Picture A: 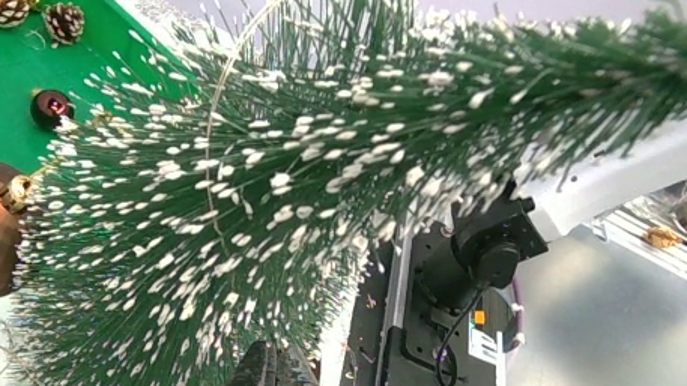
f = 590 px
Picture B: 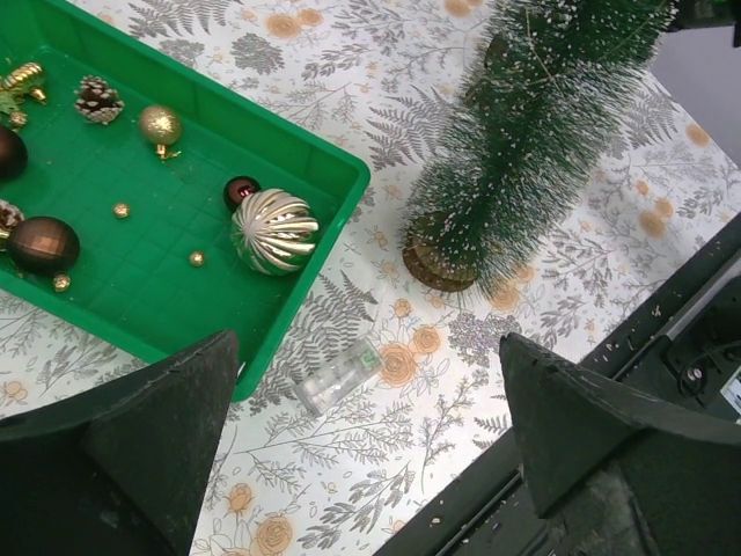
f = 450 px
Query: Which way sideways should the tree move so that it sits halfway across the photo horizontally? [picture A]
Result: right
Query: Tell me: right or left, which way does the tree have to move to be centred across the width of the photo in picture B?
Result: left
